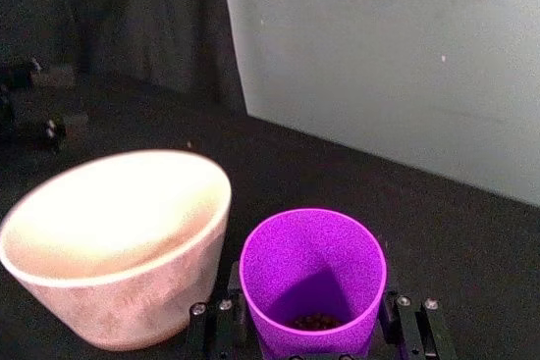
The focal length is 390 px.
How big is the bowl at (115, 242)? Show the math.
Actual size ≈ 13.1 cm
Opposite edges: (56, 316), (196, 154)
Size in the image = √((196 - 56)² + (316 - 154)²) = 214 px
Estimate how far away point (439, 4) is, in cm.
62.3
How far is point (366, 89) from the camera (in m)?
0.767
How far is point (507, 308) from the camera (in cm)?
26.0
